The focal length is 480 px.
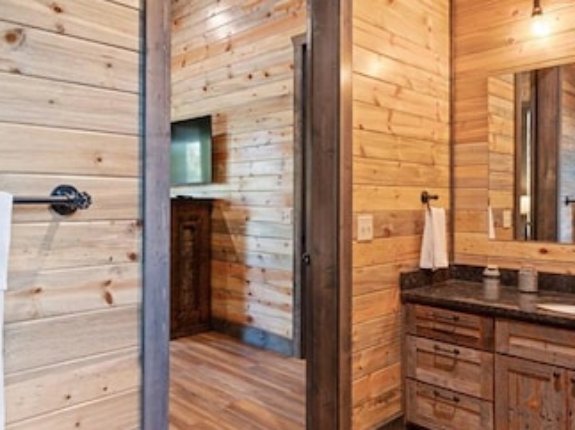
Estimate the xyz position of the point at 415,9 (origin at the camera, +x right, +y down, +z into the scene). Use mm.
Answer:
(705, -1150, 2727)

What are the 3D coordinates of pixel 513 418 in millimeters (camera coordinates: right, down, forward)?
(1032, 936, 2319)

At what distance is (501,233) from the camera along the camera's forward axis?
2.87 metres

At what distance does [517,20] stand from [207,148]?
2.84 m

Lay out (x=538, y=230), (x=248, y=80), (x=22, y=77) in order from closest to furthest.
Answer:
1. (x=22, y=77)
2. (x=538, y=230)
3. (x=248, y=80)

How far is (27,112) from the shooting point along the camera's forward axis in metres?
1.25

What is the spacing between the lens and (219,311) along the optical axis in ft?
15.5

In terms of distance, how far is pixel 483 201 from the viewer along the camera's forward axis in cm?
291

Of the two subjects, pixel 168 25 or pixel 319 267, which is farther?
pixel 319 267

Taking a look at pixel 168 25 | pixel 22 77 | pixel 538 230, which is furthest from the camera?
pixel 538 230

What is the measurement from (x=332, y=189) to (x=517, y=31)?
4.95 feet

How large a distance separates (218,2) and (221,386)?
3488 millimetres

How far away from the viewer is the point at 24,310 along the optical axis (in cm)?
125

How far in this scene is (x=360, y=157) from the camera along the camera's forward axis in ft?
7.82

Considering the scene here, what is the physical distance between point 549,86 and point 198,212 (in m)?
3.09

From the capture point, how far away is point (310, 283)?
94.8 inches

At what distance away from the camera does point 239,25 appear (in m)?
4.36

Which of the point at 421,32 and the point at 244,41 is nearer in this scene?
the point at 421,32

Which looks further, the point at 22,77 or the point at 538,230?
the point at 538,230

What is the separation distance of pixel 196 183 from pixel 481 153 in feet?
9.35

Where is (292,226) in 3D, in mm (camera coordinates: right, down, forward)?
(30, 92, 4039)

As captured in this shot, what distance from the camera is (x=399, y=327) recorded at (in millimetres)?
2685

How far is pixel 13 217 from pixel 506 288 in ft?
8.26
